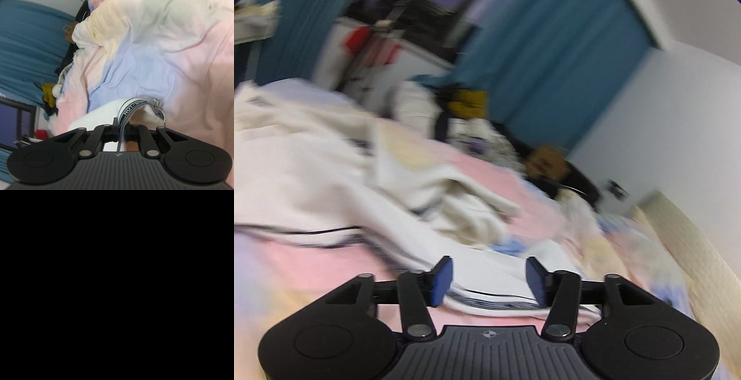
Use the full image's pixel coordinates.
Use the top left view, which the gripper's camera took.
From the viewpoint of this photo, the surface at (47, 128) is 1523 millimeters away.
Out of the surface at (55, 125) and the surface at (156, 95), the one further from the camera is the surface at (55, 125).
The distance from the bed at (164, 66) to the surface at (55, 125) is 1277 millimeters.
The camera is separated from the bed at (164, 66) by 171 millimeters.
